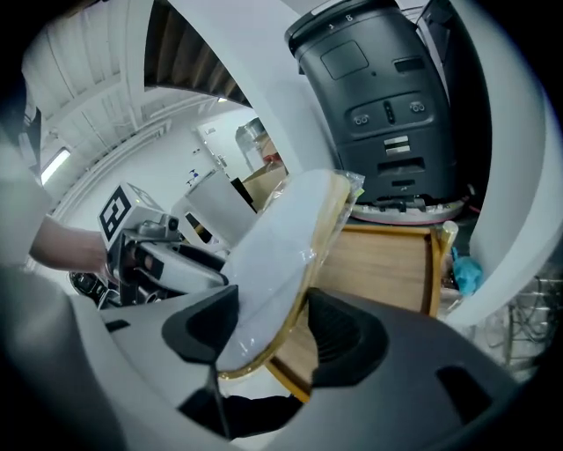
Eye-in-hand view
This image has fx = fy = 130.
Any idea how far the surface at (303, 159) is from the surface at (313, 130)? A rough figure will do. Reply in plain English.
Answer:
The distance is about 250 millimetres.
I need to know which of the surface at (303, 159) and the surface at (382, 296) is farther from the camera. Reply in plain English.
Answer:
The surface at (303, 159), I'd say.
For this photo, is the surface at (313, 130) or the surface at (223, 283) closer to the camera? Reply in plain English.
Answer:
The nearer one is the surface at (223, 283).
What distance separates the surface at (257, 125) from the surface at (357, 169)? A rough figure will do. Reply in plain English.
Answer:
The distance is about 1544 millimetres.
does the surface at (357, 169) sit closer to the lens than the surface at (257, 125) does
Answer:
yes
